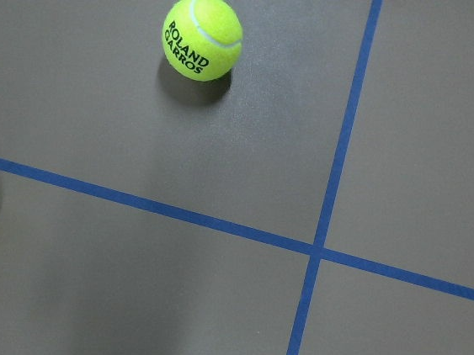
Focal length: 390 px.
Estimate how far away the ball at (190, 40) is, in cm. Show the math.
Real size ≈ 6.4 cm
Endpoints: (162, 40), (241, 40)
Size in the image = 241 - 162 = 79 px
Depth = focal length · real size / size in the image = 390 · 6.4 / 79 = 31.6 cm
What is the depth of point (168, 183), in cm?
35.2
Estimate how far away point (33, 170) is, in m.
0.345
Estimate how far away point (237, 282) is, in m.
0.346
